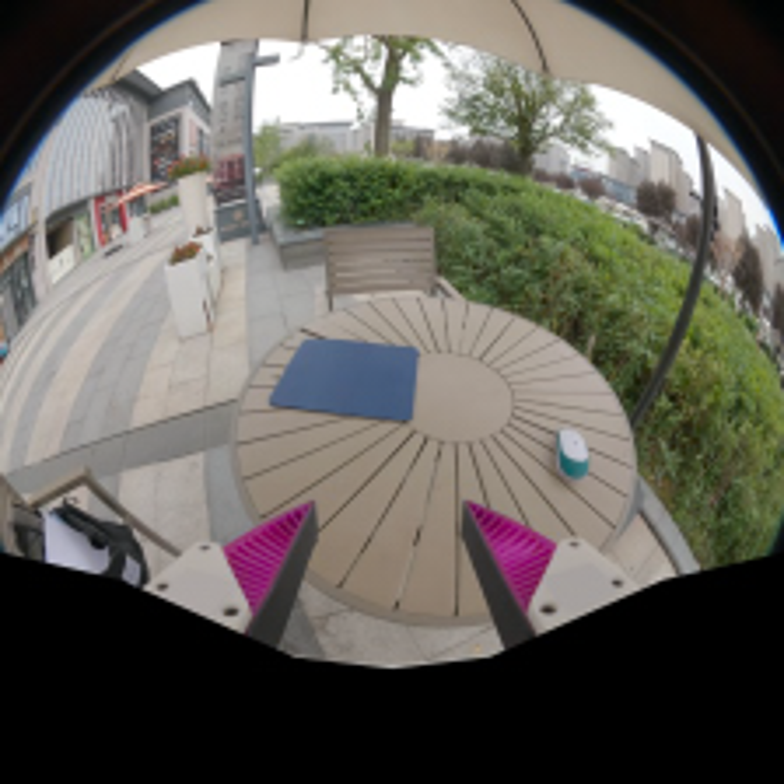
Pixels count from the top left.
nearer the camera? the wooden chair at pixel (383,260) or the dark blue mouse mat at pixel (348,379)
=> dark blue mouse mat
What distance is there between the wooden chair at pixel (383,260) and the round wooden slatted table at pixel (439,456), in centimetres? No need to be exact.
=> 99
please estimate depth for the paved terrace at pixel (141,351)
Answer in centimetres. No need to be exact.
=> 185
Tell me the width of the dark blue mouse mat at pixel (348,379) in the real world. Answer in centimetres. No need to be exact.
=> 26
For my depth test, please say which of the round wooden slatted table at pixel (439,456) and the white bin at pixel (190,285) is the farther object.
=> white bin
